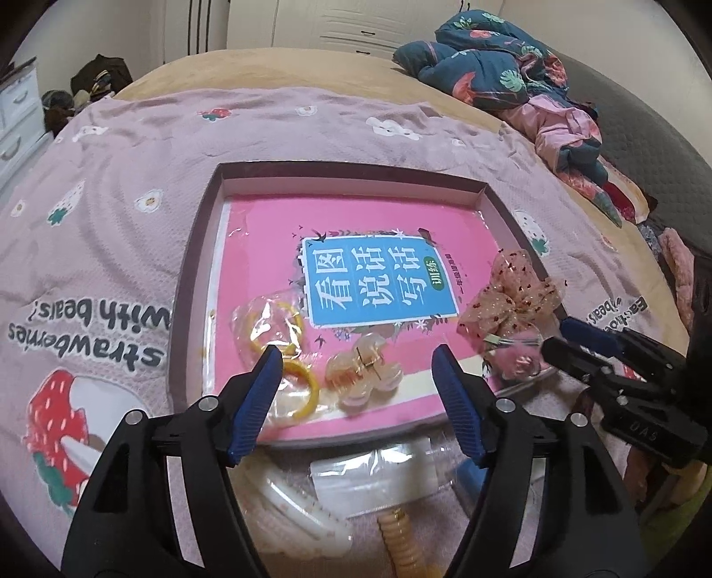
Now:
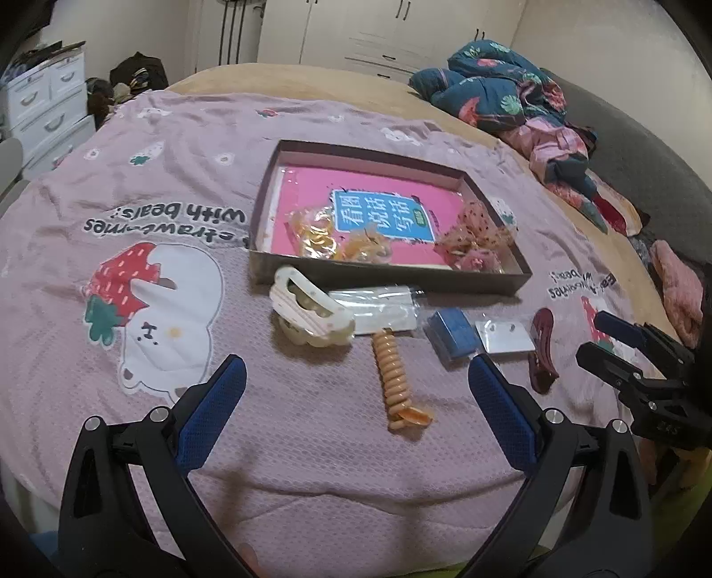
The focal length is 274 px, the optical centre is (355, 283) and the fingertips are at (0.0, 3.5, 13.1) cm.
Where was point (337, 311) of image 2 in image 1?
[324, 537]
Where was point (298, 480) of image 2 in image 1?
out of view
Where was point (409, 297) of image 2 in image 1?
[428, 455]
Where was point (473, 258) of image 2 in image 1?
[517, 355]
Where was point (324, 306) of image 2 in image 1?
[304, 527]
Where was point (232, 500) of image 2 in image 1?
out of view
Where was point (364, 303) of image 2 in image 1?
[363, 484]
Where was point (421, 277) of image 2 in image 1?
[446, 425]
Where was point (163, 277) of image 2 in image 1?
[92, 432]
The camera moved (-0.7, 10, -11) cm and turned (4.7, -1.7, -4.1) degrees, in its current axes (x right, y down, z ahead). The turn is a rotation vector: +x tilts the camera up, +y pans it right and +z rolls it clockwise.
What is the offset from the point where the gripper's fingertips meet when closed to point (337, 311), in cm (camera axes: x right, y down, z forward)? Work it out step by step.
In image 1: (324, 537)
Lens distortion: too large to triangulate
Depth: about 18.4 cm
Right of the camera = (x - centre x) * depth / focal length = (337 - 355) * 18.4 / 274 = -1.2 cm
Down from the camera = (y - centre y) * depth / focal length = (311 - 283) * 18.4 / 274 = 1.9 cm
Offset = (right, down, depth) - fingertips = (-1.2, 1.9, 18.4) - (0.0, 3.5, 13.1) = (-1.2, -1.6, 5.3) cm
Between the fingers? no
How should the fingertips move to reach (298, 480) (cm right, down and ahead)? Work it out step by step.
In image 1: out of view, so can't triangulate
Depth: about 13.1 cm
Right of the camera: about -3.5 cm
Down from the camera: about 11.9 cm
Offset = (right, down, depth) - fingertips = (-3.5, 11.9, 13.1) - (0.0, 3.5, 13.1) = (-3.5, 8.4, 0.0) cm
Between the fingers? no
